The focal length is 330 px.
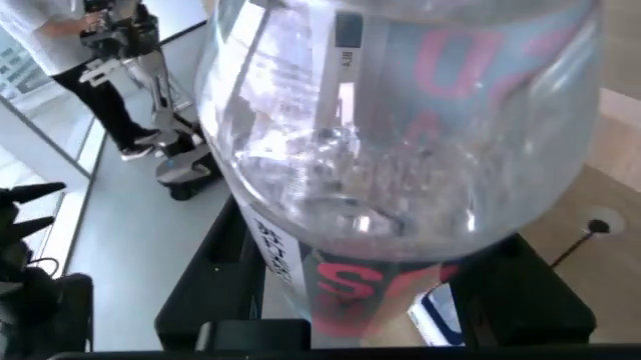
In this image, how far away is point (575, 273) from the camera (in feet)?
1.40

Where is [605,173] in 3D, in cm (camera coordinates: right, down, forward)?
(42.3, -0.8, 47.9)

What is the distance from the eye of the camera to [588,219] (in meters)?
0.47

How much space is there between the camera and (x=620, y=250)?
16.91 inches

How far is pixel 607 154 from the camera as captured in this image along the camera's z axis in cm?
46.4

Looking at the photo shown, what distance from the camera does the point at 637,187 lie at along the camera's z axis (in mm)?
445

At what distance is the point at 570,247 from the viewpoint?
45.0cm

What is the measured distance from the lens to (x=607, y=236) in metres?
0.45

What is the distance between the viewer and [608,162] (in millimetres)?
468

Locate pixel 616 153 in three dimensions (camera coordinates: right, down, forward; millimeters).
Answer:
(412, -35, 450)

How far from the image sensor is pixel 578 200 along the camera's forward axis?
19.56 inches

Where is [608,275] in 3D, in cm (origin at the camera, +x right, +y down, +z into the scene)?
(36.9, 12.4, 41.4)
